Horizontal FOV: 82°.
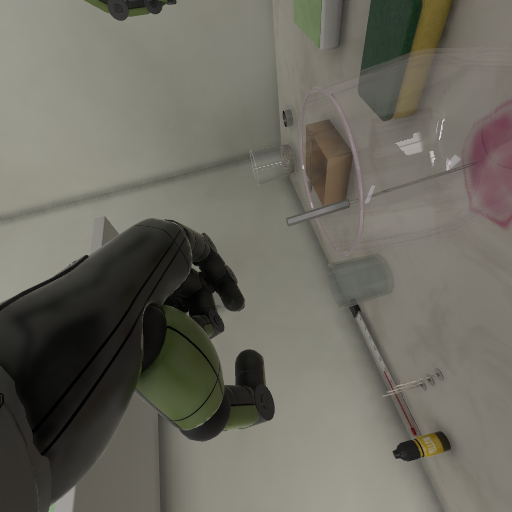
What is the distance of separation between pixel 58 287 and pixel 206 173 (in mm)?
964

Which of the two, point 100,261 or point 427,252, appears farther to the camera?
point 427,252

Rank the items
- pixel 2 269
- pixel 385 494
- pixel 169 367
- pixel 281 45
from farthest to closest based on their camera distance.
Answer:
pixel 2 269 > pixel 281 45 > pixel 385 494 > pixel 169 367

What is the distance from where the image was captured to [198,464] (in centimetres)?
52.6

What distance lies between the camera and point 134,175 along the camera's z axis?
3.186 ft

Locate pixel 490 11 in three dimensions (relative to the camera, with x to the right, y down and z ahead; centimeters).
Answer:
(15.1, -15.8, 19.1)

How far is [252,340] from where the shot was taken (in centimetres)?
64.4

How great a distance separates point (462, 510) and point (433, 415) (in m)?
0.125

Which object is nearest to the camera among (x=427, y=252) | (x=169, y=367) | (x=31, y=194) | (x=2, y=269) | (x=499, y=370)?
(x=169, y=367)

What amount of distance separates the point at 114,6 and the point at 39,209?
3.174 feet

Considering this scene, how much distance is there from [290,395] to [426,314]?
12.75 inches

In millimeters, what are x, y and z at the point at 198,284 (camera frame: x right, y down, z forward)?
(-34, 17, 177)

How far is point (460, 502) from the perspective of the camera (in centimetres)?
39.4

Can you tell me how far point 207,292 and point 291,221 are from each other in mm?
91

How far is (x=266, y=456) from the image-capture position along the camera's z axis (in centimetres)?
52.1

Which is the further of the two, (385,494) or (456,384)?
(385,494)

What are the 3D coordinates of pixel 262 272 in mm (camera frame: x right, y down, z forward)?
(16, 41, 741)

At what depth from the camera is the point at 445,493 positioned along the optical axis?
43.1 centimetres

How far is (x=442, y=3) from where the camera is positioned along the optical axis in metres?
0.214

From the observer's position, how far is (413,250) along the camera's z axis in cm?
35.0

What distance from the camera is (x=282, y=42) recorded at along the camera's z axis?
2.101ft

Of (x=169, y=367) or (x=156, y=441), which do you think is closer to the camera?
(x=169, y=367)

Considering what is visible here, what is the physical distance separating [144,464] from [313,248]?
56.3cm
